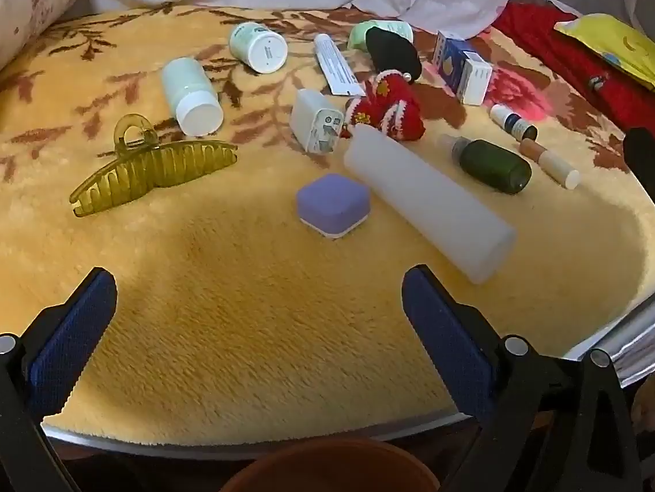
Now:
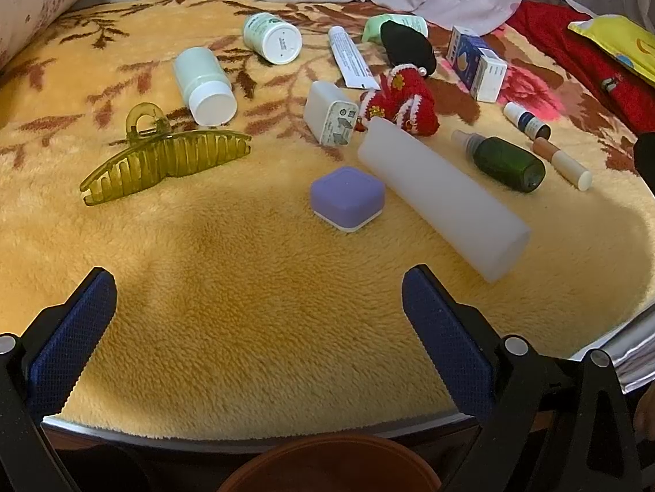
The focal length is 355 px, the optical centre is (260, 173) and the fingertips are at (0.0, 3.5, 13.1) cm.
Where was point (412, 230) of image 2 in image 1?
[398, 234]
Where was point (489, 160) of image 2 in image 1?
[475, 163]
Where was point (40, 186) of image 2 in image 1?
[30, 197]
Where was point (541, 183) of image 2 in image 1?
[527, 184]
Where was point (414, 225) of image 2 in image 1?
[400, 230]
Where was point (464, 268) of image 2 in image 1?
[451, 271]
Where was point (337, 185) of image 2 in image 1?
[322, 192]
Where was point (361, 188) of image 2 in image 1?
[346, 194]
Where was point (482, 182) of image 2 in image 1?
[468, 185]
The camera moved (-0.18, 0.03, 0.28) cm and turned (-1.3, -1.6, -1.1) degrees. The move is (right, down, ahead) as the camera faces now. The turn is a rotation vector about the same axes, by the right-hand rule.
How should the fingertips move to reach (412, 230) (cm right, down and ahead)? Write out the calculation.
Same point in image 1: (398, 234)
Lens distortion: small
Corrected for the turn = (398, 234) rotated by (1.3, 1.6, 1.1) degrees = (408, 229)
Shift in x = 408 − 412 = -4 px, too small to triangulate
Estimated depth ≈ 16.7 cm
Right of the camera ≈ 7.7 cm
Down from the camera ≈ 2.9 cm
From the fingertips = (right, down, depth) − fingertips = (7.7, 2.9, 16.7) − (0.0, 3.5, 13.1) = (7.7, -0.6, 3.6) cm
Is that point where the fingertips would close? no
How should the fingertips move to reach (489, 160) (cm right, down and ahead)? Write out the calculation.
Same point in image 1: (475, 163)
Lens distortion: too large to triangulate
Estimated depth ≈ 21.2 cm
Right of the camera ≈ 16.1 cm
Down from the camera ≈ -0.9 cm
From the fingertips = (right, down, depth) − fingertips = (16.1, -0.9, 21.2) − (0.0, 3.5, 13.1) = (16.1, -4.4, 8.1) cm
Is that point where the fingertips would close? no
